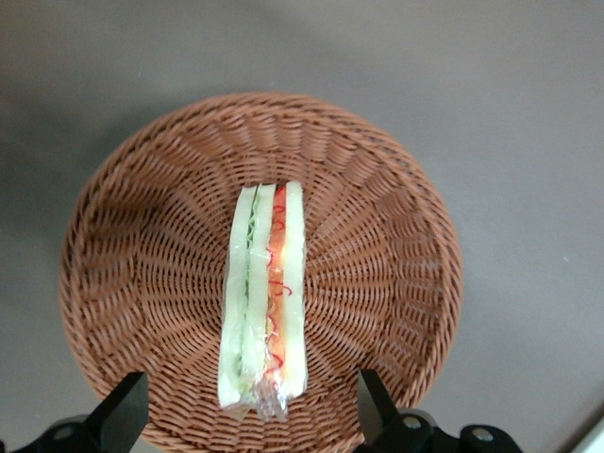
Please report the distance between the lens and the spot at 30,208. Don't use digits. thirty centimetres
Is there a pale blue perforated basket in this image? nope
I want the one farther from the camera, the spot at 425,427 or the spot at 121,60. the spot at 121,60
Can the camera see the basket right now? yep
